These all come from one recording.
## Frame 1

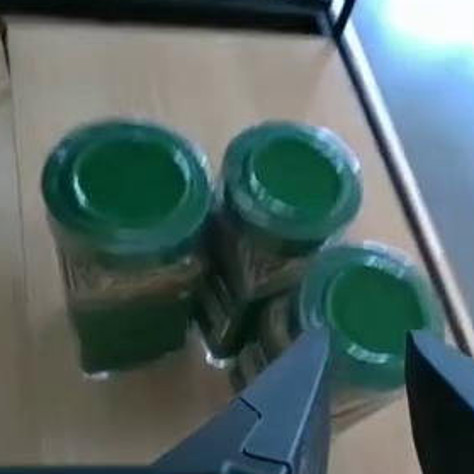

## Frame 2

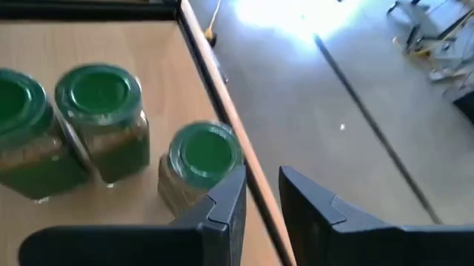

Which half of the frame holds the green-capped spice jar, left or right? Left.
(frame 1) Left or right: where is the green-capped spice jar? Left.
